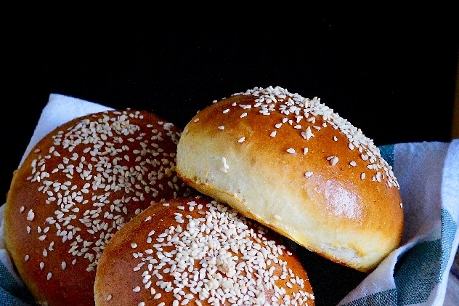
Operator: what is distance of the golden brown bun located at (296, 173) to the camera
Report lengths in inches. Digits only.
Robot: 19.3
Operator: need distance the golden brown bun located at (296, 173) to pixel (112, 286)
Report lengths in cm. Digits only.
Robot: 9.2
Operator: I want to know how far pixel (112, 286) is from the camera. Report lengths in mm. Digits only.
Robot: 489
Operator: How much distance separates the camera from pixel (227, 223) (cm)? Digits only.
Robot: 50.4
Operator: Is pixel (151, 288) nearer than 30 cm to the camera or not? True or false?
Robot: False.
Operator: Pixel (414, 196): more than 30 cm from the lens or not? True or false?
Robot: True.
